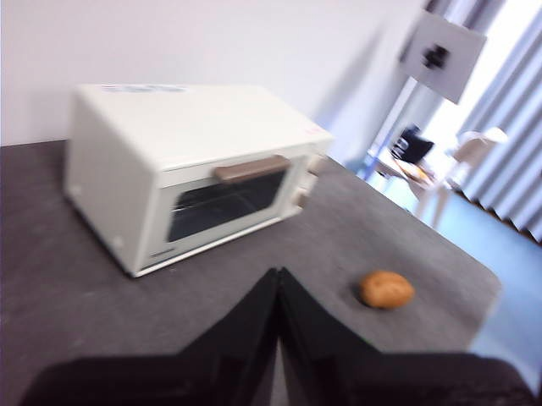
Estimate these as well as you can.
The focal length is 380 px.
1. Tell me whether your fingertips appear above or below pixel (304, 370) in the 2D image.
above
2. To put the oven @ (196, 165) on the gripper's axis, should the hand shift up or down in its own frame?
down
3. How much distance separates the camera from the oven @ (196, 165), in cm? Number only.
45.8
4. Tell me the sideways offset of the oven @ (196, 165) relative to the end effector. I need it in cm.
9.8 to the left
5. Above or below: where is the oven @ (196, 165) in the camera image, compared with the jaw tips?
above
